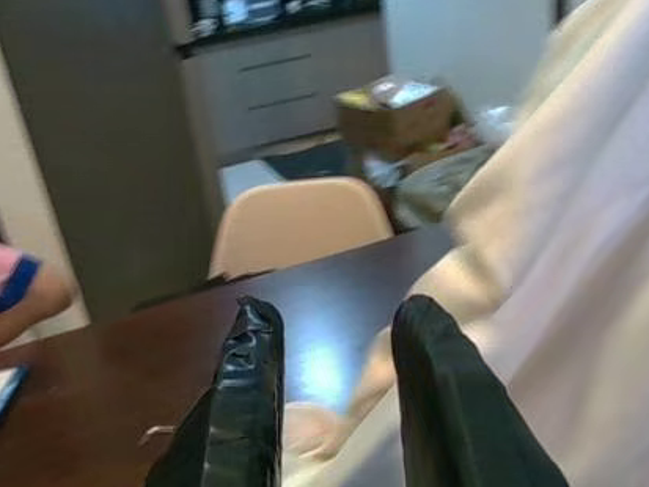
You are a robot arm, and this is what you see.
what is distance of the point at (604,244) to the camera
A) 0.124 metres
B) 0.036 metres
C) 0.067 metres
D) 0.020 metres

A)

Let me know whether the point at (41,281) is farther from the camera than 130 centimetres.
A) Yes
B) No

B)

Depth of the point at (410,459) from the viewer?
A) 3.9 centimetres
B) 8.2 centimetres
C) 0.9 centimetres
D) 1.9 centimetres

B)

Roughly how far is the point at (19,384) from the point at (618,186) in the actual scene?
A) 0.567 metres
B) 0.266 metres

A)

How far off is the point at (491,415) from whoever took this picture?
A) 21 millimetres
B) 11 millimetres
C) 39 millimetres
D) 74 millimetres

D)

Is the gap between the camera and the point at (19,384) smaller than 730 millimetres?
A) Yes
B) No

A)

